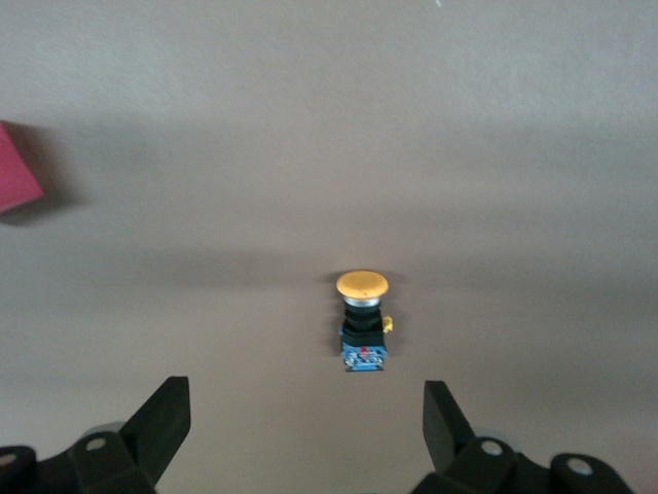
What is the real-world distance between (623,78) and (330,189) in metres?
0.218

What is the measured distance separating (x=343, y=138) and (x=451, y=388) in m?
0.241

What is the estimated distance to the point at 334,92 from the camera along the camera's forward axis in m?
0.279

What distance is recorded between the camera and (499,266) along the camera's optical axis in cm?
32.2

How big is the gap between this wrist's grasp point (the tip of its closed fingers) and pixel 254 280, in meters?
0.178

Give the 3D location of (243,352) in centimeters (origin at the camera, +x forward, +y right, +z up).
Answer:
(35.2, -7.9, -8.9)

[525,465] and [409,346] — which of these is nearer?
[525,465]

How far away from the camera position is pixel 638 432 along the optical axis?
0.375 metres

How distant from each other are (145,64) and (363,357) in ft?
0.881

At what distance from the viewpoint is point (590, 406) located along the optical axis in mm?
366

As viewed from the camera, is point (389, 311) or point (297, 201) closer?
point (297, 201)

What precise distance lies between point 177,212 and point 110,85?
9.9cm

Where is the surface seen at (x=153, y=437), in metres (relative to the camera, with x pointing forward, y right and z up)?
(0.121, -0.055, -0.057)

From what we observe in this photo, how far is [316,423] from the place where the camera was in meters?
0.377

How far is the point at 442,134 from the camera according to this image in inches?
11.33

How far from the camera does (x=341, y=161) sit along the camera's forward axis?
295 millimetres

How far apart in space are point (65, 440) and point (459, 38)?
49.6 cm

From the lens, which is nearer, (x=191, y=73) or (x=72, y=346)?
(x=191, y=73)

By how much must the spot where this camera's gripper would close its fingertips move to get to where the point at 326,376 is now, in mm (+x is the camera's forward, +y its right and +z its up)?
(195, 5, -50)

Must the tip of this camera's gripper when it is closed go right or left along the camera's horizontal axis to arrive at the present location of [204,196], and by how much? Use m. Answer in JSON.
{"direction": "left", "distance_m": 0.088}

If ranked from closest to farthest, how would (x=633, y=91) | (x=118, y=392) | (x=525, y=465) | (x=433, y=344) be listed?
(x=525, y=465) < (x=633, y=91) < (x=433, y=344) < (x=118, y=392)

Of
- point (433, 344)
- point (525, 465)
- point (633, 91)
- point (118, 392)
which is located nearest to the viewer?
point (525, 465)

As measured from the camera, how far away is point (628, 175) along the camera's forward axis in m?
0.296

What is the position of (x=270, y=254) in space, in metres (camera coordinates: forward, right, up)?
(0.321, -0.049, -0.003)

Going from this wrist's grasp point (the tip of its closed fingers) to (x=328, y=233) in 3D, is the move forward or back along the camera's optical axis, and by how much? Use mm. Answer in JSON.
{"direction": "forward", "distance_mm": 150}

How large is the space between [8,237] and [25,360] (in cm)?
11.9

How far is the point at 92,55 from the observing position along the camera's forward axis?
27.4 centimetres
